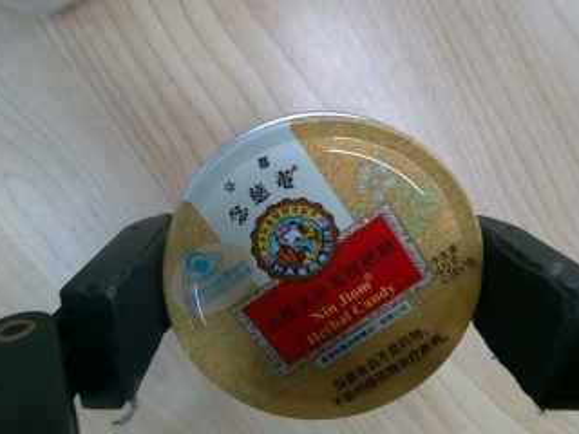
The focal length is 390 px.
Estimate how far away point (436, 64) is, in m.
0.15
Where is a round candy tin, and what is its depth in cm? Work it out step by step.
Location: (322, 263)
Edge pixels: (165, 265), (480, 265)
Size in pixels = 480 − 165 = 315 px
Actual size ≈ 6.5 cm
Depth = focal length × actual size / size in pixels = 390 × 6.5 / 315 = 8.0 cm
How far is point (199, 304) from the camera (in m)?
0.08
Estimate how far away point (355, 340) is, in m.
0.08
